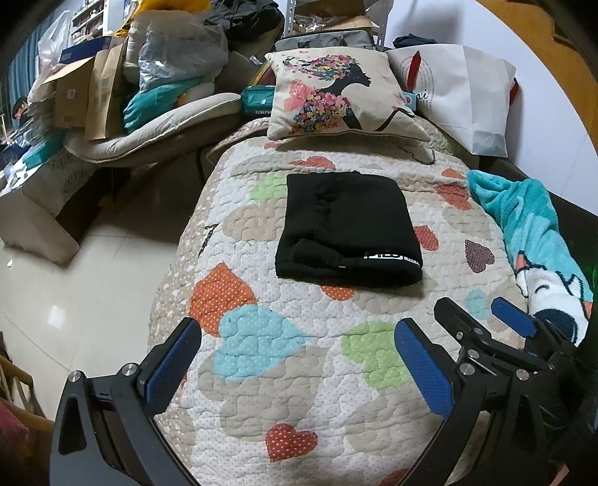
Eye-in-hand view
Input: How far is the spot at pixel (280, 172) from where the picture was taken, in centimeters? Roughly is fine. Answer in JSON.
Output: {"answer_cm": 41}
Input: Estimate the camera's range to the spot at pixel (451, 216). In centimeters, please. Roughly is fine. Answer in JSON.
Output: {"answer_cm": 37}
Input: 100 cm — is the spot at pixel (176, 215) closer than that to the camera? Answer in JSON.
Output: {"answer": true}
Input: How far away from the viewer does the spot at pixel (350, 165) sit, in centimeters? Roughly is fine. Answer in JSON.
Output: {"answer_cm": 45}
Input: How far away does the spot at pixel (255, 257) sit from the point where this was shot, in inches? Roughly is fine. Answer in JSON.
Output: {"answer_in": 11}
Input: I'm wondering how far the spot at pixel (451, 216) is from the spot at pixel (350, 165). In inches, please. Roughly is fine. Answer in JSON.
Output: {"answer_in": 9}
